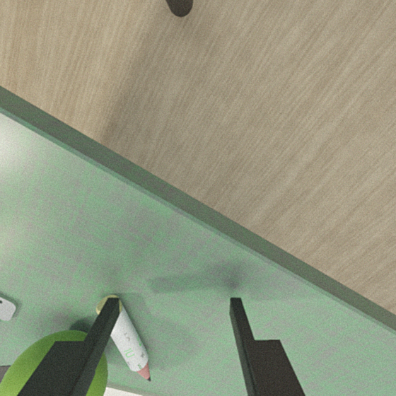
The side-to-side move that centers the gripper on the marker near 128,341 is 4 cm to the left.
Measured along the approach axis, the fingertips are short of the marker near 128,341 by 1 cm.
